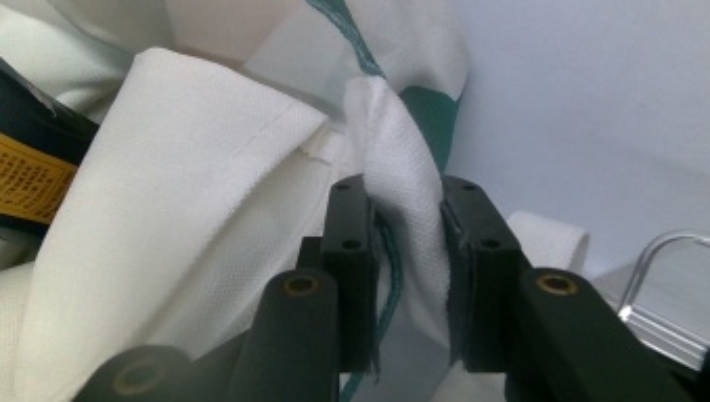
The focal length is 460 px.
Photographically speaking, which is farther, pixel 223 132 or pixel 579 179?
pixel 579 179

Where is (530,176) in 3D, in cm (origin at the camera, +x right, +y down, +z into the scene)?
(7.5, -1.0, 19.1)

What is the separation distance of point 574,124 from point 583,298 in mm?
151

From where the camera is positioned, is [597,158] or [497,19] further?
[497,19]

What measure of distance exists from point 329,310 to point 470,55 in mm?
182

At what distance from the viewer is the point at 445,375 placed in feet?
0.57

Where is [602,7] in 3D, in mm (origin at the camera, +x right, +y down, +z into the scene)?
(117, -92, 209)

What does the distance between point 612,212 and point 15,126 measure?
0.683 ft

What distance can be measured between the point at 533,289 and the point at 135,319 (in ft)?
0.26

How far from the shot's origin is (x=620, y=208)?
180 millimetres

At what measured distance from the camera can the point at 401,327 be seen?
182mm

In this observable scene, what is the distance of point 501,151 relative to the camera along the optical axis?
0.647ft

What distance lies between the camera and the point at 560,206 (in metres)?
0.18

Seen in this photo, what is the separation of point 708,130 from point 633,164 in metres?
0.03

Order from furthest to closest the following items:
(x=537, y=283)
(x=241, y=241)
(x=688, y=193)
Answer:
(x=688, y=193) → (x=241, y=241) → (x=537, y=283)

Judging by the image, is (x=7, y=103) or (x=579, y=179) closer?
(x=7, y=103)

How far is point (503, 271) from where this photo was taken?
75mm

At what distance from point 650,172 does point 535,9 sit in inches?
3.72

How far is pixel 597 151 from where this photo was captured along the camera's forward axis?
0.19 m

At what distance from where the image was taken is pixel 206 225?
10.2 cm

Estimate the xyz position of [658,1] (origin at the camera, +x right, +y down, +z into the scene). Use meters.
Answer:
(0.141, -0.093, 0.204)

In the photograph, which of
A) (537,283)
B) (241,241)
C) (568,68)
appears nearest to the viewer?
(537,283)

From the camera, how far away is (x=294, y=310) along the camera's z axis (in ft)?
0.21
